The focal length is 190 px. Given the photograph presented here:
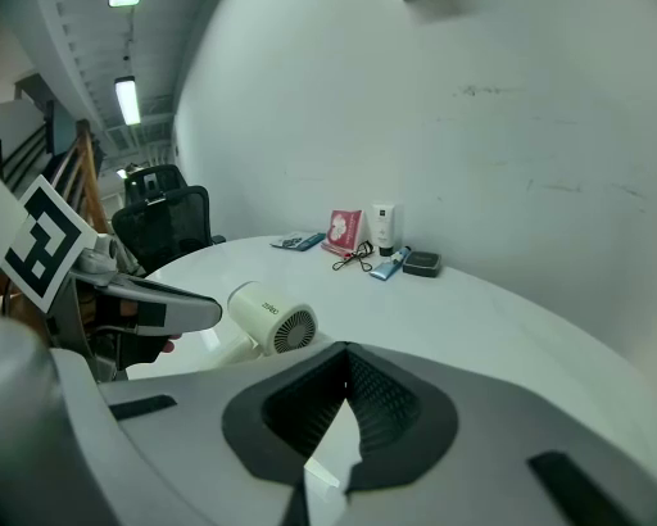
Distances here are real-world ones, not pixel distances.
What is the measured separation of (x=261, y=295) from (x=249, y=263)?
31.0 centimetres

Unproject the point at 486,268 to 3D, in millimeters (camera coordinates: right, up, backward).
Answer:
(288, -14, -289)

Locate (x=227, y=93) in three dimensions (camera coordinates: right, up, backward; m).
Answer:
(-0.510, 0.810, -0.698)

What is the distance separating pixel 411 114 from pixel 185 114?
2353 millimetres

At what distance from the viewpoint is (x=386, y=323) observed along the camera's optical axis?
0.810 ft

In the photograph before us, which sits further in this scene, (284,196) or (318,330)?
(284,196)

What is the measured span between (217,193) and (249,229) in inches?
21.47

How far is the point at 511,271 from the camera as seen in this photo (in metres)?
0.257

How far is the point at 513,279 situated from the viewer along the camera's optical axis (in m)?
0.256

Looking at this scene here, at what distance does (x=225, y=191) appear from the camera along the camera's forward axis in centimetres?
111.0

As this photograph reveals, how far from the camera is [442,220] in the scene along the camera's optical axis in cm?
32.0

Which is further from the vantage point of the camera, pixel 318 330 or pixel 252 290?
pixel 318 330

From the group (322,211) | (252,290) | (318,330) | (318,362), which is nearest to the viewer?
(318,362)

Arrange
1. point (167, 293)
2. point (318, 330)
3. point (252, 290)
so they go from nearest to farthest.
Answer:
1. point (167, 293)
2. point (252, 290)
3. point (318, 330)

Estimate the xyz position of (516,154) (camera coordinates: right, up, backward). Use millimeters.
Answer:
(280, 161, -188)

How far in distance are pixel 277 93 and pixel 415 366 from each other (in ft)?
2.402

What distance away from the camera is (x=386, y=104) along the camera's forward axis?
0.297 meters

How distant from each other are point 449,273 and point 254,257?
0.483 meters

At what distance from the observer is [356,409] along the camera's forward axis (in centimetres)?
9.3

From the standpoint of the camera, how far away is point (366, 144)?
0.367m

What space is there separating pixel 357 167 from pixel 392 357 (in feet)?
1.368

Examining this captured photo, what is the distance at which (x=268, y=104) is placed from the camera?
1.732 ft

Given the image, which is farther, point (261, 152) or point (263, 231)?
point (263, 231)
